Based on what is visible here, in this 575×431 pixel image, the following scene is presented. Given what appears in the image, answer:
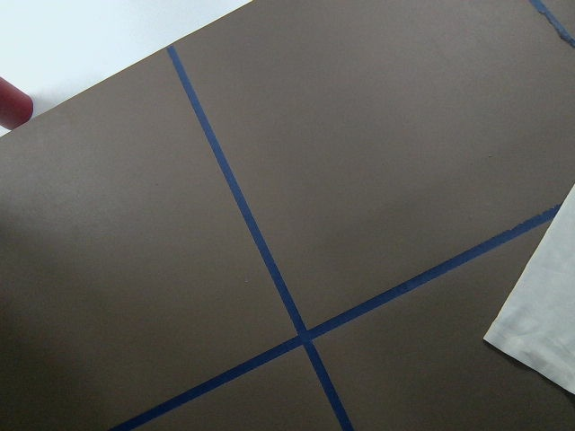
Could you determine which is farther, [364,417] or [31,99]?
[31,99]

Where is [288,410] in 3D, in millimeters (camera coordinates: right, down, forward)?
(1, 189, 409)

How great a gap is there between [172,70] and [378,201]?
30.7cm

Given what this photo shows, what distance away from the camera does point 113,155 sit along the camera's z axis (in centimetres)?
51.1

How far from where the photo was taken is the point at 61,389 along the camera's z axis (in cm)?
45.0

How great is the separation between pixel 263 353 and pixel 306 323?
53 millimetres

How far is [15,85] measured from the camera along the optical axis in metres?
0.701

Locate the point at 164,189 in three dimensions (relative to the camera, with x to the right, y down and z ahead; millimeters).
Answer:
(-144, -33, 489)

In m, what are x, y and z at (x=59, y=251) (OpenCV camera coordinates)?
(-0.268, 0.040, 0.491)

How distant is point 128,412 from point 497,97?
1.688 feet

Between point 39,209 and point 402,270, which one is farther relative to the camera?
point 39,209

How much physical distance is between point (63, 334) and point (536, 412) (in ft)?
1.595

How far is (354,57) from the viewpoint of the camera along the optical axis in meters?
0.491

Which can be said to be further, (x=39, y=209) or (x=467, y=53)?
(x=39, y=209)

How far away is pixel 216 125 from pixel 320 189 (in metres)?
0.150

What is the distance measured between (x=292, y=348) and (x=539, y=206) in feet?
0.939

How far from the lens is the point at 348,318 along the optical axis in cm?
42.2

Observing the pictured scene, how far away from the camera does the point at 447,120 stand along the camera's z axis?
454mm

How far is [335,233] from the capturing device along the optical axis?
1.457 feet

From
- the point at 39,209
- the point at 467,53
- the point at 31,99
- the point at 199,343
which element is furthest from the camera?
the point at 31,99

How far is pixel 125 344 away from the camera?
1.481 feet

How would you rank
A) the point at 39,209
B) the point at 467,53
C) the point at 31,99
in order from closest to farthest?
the point at 467,53 < the point at 39,209 < the point at 31,99

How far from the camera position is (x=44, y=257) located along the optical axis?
492mm
